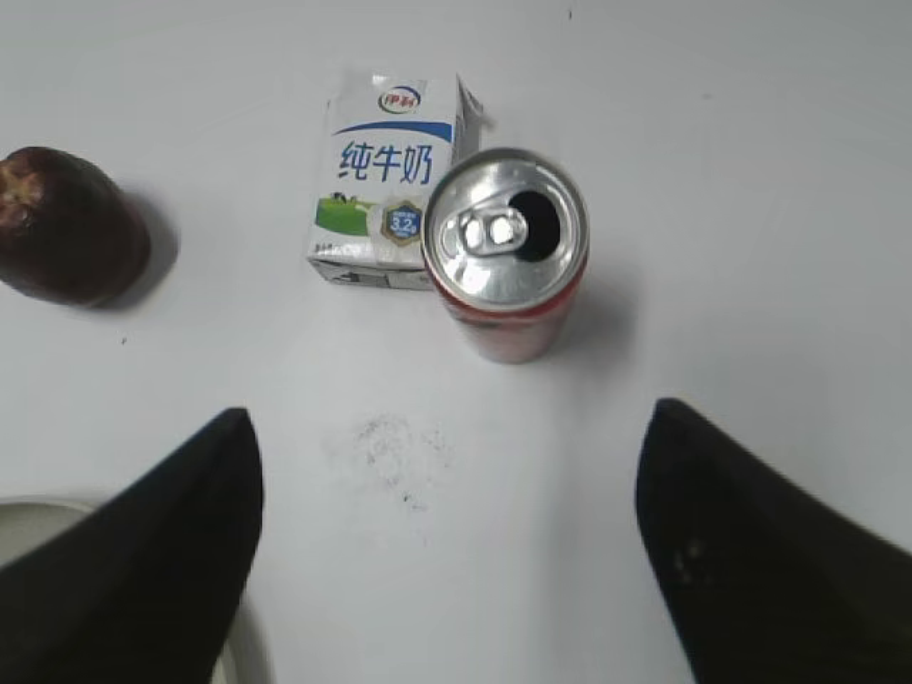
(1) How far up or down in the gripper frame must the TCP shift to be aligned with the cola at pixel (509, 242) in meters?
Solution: 0.003 m up
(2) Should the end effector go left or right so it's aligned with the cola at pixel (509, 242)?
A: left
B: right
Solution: B
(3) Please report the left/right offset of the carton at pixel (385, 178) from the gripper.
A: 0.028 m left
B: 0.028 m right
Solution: A
